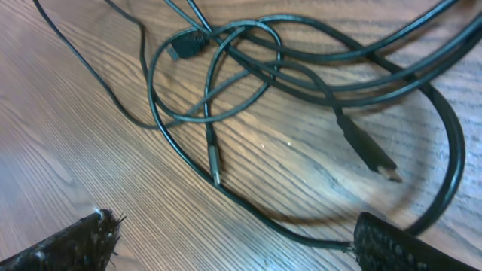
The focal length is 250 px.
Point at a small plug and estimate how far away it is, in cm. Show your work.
Pixel: (375, 158)
Edge pixels: (338, 116), (395, 181)
Size in pixels = sqrt((395 - 338)^2 + (181 - 116)^2) = 86 px
Actual size: about 4.8 cm
Depth = focal length * actual size / size in pixels = 250 * 4.8 / 86 = 14.0 cm
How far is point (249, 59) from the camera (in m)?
0.185
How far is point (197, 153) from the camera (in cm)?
20.2
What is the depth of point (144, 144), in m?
0.234
